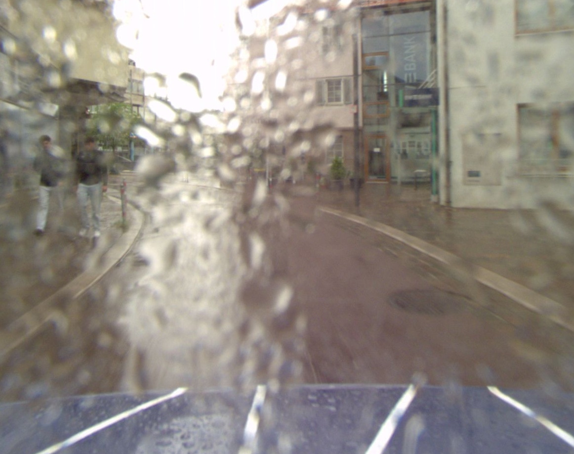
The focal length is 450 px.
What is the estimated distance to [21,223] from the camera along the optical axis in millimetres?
8367

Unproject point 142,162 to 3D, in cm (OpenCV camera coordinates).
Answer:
(-1691, -755, 5086)

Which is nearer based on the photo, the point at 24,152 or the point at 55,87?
the point at 24,152

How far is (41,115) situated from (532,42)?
447 inches

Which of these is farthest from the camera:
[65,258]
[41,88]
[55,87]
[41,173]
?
[55,87]

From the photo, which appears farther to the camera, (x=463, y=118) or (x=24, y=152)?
(x=463, y=118)

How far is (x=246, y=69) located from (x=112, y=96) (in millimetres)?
10731

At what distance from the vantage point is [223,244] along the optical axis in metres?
8.53

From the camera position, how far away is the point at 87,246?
27.1 feet

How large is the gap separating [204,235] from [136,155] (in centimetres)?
5239

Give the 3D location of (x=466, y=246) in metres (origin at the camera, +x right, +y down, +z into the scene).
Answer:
(4.38, 0.39, 11.53)

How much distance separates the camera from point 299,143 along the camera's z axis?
21439 millimetres

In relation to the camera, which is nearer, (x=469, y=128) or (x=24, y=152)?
(x=24, y=152)

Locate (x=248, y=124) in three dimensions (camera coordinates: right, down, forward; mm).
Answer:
(-1977, -5186, 22011)

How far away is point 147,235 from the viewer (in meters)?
9.64

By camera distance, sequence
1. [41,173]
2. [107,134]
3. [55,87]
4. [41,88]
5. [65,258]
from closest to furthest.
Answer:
1. [65,258]
2. [41,173]
3. [41,88]
4. [55,87]
5. [107,134]

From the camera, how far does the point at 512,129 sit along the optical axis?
35.2 ft

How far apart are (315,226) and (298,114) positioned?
12.5m

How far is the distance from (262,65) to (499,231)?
1373 centimetres

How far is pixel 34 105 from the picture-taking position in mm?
8895

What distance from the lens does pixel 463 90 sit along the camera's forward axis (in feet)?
35.8

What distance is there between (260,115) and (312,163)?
19.0 ft

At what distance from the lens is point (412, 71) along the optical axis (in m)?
20.9
